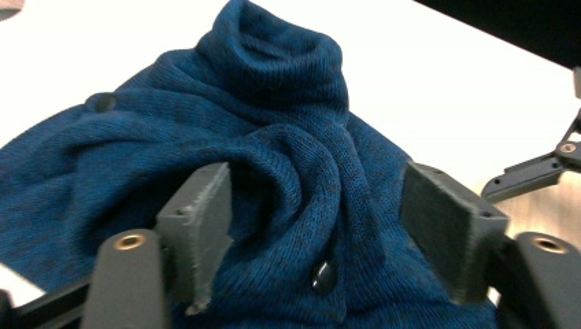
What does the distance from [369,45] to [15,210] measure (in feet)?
0.85

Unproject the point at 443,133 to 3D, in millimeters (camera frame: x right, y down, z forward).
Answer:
(113, -23, 220)

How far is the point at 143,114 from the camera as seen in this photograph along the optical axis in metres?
0.14

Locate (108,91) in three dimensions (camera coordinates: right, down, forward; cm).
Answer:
(-11.8, -4.8, 19.1)

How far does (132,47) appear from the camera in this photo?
214 millimetres

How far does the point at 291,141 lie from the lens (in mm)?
117

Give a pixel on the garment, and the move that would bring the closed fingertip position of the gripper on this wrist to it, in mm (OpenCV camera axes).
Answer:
(274,137), offset (-16, -18, 6)

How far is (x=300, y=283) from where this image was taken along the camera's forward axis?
0.11 meters

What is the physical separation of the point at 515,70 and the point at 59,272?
0.36 metres

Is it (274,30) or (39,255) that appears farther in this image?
(274,30)

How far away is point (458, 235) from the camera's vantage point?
72mm

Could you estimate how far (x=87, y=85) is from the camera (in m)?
0.19

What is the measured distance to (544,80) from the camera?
274 millimetres

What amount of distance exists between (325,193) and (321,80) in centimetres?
5.2

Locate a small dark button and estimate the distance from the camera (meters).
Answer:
(322, 274), 0.114 meters

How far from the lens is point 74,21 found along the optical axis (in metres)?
0.22

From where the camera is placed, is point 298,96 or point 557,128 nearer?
point 298,96

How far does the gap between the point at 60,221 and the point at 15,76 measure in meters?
0.13

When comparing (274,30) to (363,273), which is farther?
(274,30)
